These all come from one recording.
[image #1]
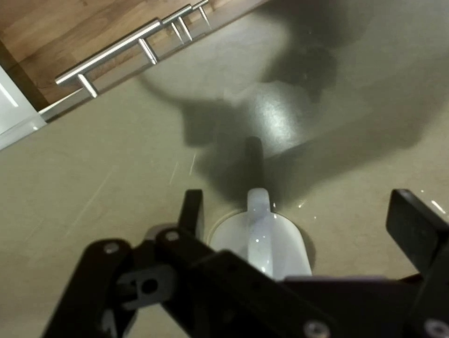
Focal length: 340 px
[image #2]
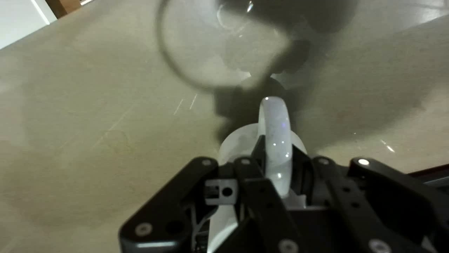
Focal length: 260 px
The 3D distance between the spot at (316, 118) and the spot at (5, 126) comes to 325mm.
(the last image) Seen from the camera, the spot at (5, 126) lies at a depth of 279mm.
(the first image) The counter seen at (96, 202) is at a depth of 282mm.
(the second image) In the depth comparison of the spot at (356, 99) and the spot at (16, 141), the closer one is the spot at (356, 99).
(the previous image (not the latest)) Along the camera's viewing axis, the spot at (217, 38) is 220mm out.
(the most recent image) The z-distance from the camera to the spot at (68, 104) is 259mm.
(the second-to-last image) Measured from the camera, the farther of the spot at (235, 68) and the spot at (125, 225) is the spot at (125, 225).
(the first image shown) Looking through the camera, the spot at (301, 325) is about 70mm away.
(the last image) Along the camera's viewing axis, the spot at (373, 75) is 219mm out.
